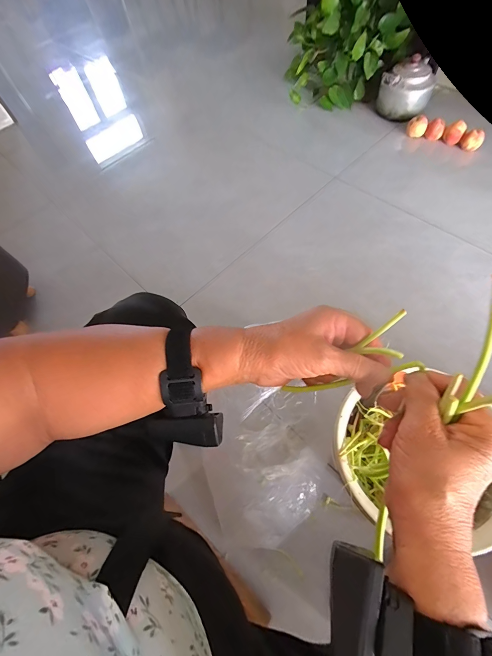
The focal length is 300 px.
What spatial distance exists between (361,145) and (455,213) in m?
0.573

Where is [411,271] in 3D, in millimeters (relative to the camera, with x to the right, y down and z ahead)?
(492, -169, 889)

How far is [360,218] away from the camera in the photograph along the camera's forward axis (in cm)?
98.1

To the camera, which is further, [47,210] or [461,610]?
[47,210]

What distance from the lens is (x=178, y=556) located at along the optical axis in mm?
304

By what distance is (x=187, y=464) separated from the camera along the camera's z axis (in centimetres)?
64.3

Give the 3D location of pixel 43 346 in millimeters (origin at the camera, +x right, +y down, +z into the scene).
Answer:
(-176, 16, 259)

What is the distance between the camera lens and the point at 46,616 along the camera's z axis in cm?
15.0

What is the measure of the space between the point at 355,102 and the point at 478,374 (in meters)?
1.520

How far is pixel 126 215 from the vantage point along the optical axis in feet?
4.254

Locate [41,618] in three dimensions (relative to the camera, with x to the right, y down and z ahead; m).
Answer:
(-0.102, 0.144, 0.148)

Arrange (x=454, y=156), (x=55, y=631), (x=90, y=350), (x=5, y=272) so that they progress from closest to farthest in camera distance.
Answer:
(x=55, y=631)
(x=90, y=350)
(x=5, y=272)
(x=454, y=156)

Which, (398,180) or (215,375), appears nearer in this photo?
(215,375)

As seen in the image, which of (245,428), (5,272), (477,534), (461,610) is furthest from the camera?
(5,272)

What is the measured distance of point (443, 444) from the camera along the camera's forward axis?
20.0 centimetres

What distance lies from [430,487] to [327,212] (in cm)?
94.3

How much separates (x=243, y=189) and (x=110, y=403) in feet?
4.500

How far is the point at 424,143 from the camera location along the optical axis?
1.171 meters

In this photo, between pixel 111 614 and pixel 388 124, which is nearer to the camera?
pixel 111 614

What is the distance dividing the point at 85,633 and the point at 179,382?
6.04 inches

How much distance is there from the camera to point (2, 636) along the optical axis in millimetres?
134

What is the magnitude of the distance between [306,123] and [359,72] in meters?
0.266

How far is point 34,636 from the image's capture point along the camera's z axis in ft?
0.463
